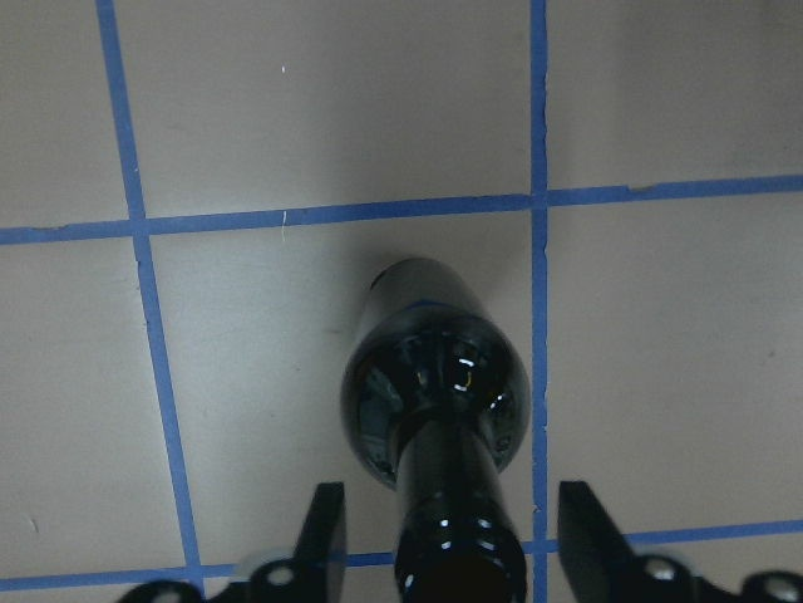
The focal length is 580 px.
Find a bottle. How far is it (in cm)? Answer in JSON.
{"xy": [436, 392], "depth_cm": 19.3}
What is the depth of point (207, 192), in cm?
34.5
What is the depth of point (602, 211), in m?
0.355
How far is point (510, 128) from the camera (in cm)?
34.2
